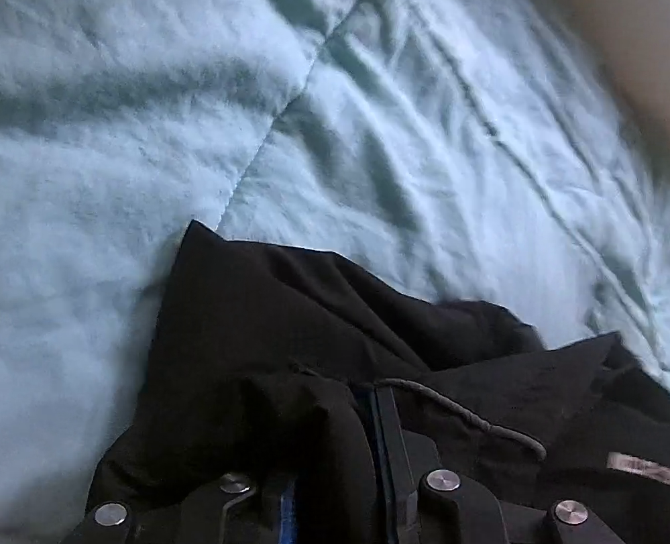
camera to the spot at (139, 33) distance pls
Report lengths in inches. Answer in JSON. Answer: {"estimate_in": 4.7}
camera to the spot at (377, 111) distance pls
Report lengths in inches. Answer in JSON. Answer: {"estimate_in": 7.5}
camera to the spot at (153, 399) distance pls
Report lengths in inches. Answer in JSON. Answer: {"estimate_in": 4.7}
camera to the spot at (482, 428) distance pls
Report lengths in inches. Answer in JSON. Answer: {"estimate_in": 5.5}
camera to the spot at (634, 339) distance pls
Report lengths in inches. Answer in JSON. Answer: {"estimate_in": 16.1}
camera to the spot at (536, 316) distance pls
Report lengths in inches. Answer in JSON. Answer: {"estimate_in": 11.8}
